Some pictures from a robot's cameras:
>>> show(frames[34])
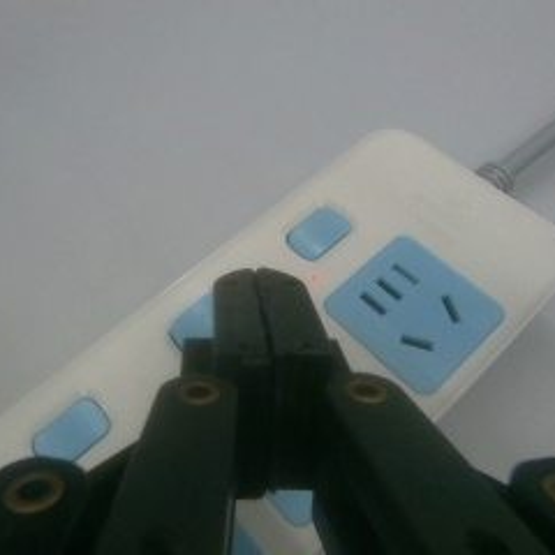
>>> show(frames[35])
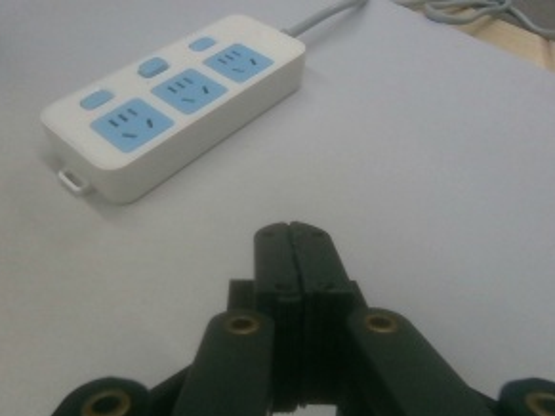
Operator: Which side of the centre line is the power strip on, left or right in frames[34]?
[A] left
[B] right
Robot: B
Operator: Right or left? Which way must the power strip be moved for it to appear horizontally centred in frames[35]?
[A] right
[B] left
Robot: A
